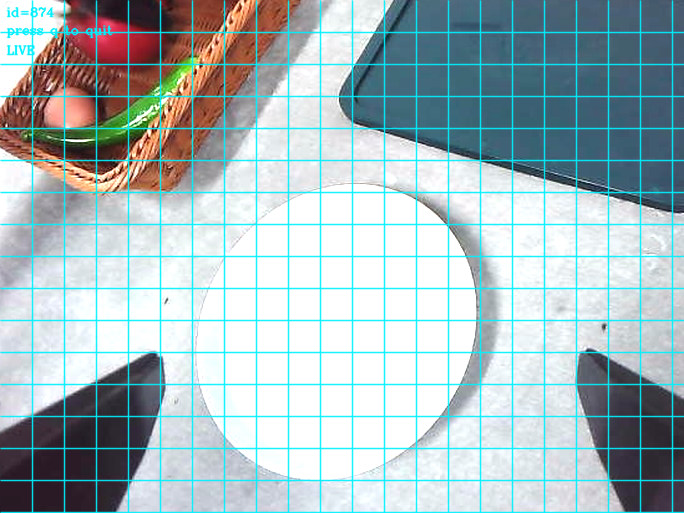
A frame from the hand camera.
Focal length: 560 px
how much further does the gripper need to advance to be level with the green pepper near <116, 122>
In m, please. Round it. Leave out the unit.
0.35
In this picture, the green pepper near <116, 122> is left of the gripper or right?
left
